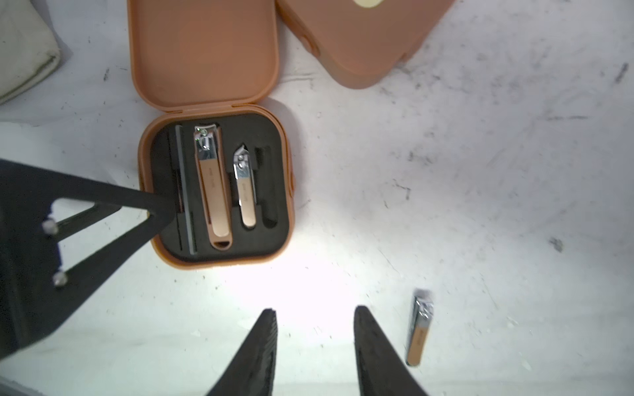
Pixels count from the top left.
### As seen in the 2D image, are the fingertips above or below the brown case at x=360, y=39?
Below

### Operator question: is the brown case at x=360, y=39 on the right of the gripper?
Yep

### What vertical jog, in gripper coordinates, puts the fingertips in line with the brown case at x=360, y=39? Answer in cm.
10.7 cm up

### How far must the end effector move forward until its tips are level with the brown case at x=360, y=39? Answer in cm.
10.9 cm

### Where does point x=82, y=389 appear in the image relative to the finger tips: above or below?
Below

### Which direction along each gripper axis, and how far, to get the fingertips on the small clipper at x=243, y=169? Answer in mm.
53 mm to the left / 29 mm up / 92 mm forward

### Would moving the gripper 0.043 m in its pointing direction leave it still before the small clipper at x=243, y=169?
Yep

